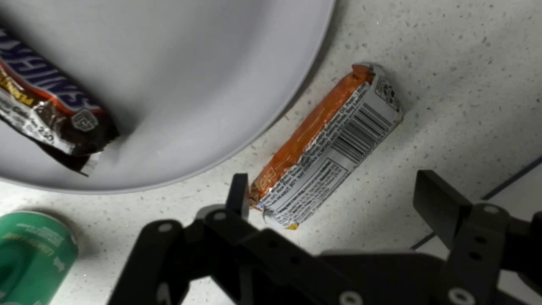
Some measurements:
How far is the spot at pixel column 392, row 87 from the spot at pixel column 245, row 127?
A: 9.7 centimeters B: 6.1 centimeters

A

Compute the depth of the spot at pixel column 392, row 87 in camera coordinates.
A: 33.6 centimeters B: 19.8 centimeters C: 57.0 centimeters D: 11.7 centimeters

B

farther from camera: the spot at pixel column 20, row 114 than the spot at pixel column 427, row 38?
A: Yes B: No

B

